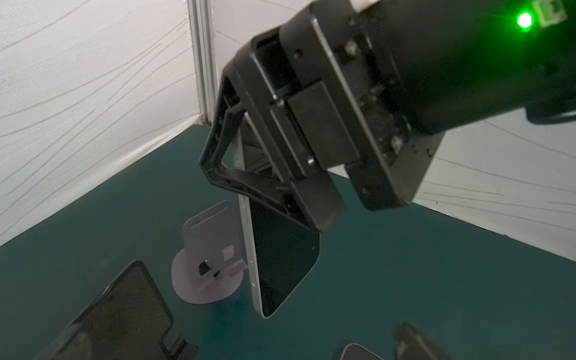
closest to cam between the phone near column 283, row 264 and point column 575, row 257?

phone near column 283, row 264

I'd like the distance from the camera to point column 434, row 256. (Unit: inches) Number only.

16.1

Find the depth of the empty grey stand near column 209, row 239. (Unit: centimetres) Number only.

30.6

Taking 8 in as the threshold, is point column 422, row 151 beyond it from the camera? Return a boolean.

False

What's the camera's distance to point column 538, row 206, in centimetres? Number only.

46.2

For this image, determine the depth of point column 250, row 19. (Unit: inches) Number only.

20.7

